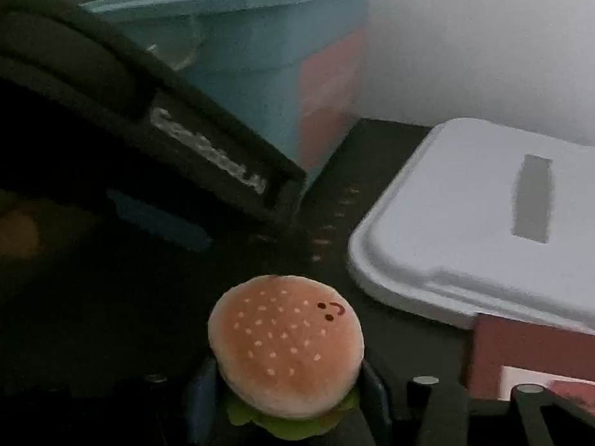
- For my lab report, what is the width of the little plush hamburger toy, in centimetres? Use a full sentence.
- For the little plush hamburger toy, the width is 3.8 centimeters.
- Which object lies further away from the lens, the little plush hamburger toy or the white lid near column 496, row 219? Use a full sentence.
- In this photo, of the little plush hamburger toy and the white lid near column 496, row 219, the more distant one is the white lid.
